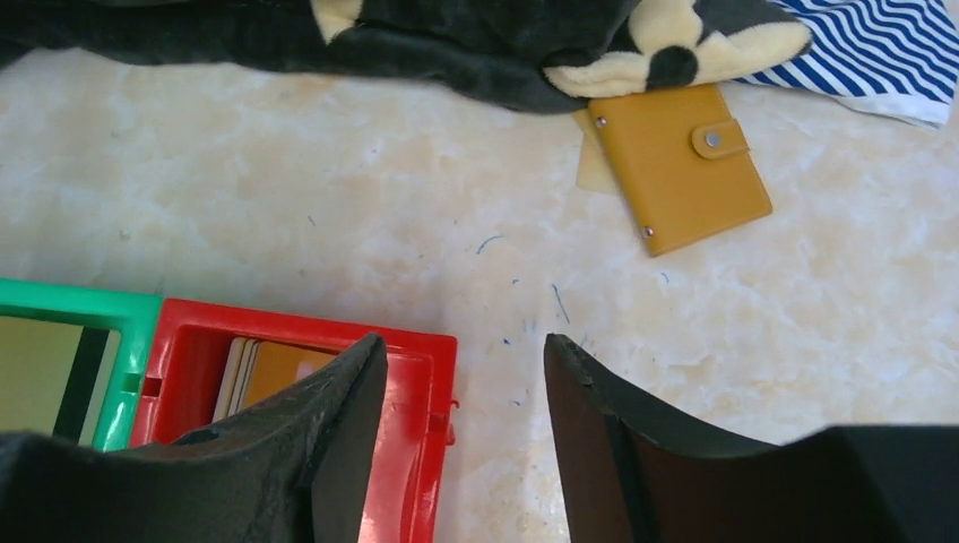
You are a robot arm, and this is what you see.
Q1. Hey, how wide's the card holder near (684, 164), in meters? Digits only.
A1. 0.082

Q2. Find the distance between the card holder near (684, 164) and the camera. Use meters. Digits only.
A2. 0.286

